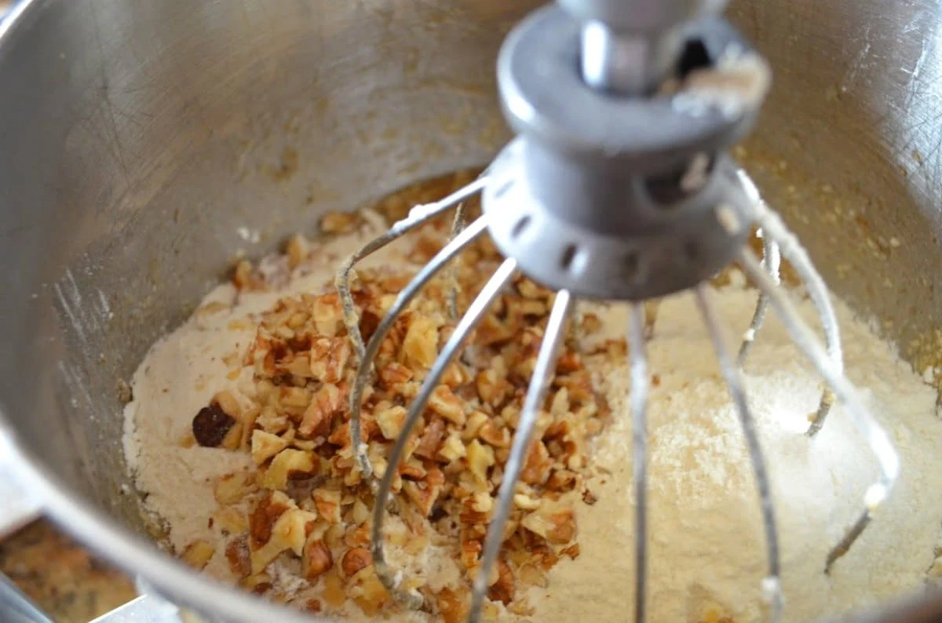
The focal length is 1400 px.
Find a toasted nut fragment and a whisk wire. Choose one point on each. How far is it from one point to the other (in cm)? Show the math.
Toasted nut fragment: at (282, 538), depth ≈ 34.7 cm
Whisk wire: at (413, 420), depth ≈ 30.3 cm
Gap across the image ≈ 4.8 cm
Depth gap = 34.7 - 30.3 = 4.4 cm
Distance = √(gap across the image² + depth gap²) = √(4.8² + 4.4²) = 6.5 cm
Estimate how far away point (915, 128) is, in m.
0.371
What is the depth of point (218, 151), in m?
0.390
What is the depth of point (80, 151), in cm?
34.3
